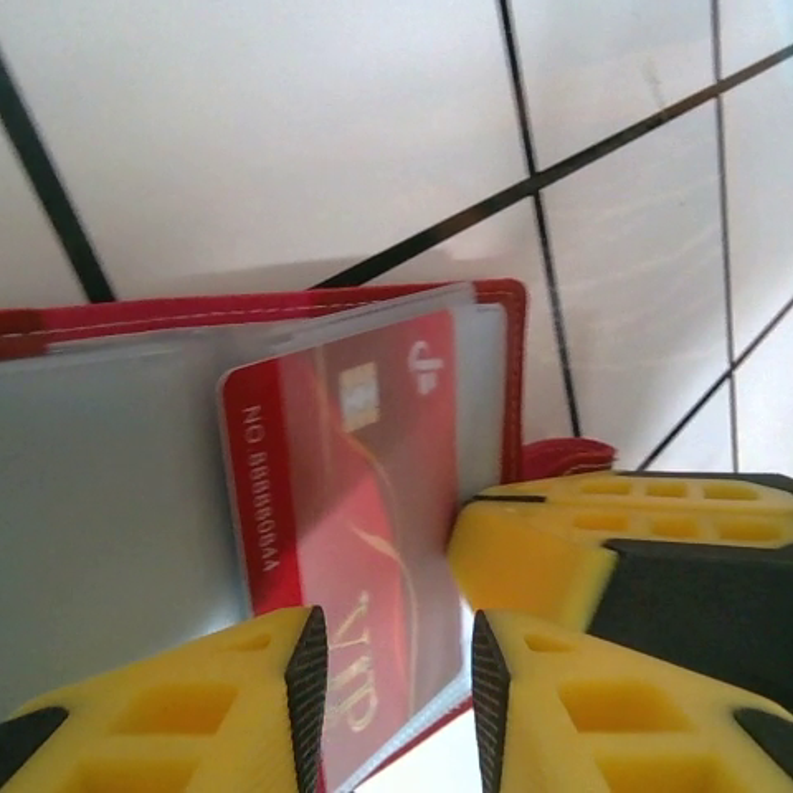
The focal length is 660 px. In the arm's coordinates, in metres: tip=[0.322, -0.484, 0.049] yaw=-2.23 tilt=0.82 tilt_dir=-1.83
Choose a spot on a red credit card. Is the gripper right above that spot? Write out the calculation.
Red credit card: at (339, 428)
Spot straight below the gripper: (307, 588)
Gap right in the image ≈ 0.007 m
Gap up in the image ≈ 0.027 m
Image right, in the arm's axes = (cos(yaw), sin(yaw)) = (cos(-2.23), sin(-2.23)) = (-0.612, -0.790)
Image up, in the arm's axes = (-sin(yaw), cos(yaw)) = (0.790, -0.612)
Move = gap right × image right + gap up × image up = 0.007 × (-0.612, -0.790) + 0.027 × (0.790, -0.612) = (0.017, -0.022) m
New position = tip + move = (0.322, -0.484) + (0.017, -0.022) = (0.339, -0.506) m
Length of the move = √(0.017² + (-0.022)²) = 0.028 m
Lined up (within 0.02 m)? 0.028 ≥ 0.02, so no
